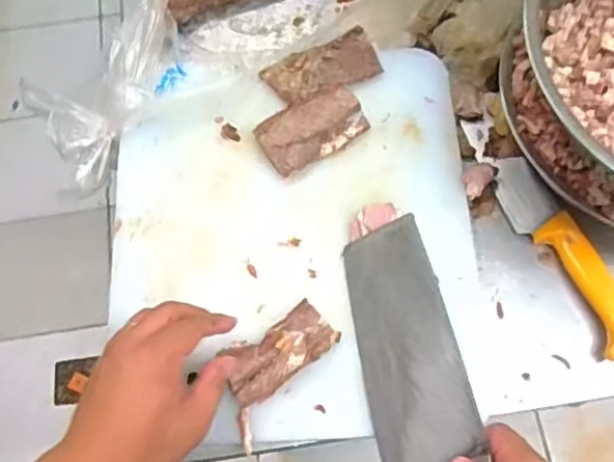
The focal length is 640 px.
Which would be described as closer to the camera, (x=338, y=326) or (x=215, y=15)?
(x=338, y=326)

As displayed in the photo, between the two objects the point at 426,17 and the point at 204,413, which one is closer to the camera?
the point at 204,413

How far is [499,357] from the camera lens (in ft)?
1.932

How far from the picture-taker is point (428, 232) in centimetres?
60.6

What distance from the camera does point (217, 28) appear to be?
2.432ft

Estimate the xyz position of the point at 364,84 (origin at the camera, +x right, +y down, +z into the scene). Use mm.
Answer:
(60, -153, 668)

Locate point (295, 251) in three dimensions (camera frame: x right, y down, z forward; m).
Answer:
(-0.011, 0.020, 0.607)

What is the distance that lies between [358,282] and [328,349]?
0.069 meters

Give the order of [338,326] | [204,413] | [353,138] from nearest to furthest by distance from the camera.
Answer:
[204,413], [338,326], [353,138]

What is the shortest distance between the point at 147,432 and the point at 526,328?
0.357 meters

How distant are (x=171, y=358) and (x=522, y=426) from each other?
1.098 m

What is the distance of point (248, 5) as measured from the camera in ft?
2.450

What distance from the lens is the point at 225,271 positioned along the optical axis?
604 mm

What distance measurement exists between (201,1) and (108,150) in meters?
0.205

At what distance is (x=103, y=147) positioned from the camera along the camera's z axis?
65.9 cm

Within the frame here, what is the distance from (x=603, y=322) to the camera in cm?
57.9

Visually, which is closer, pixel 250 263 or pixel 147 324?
pixel 147 324

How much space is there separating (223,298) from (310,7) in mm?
365

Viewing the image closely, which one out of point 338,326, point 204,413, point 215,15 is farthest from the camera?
point 215,15

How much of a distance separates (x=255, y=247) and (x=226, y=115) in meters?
0.148

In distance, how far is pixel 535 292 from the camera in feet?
2.010

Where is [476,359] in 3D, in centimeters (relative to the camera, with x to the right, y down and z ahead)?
(15.6, 11.8, 58.8)

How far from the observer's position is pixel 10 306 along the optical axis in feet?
5.023
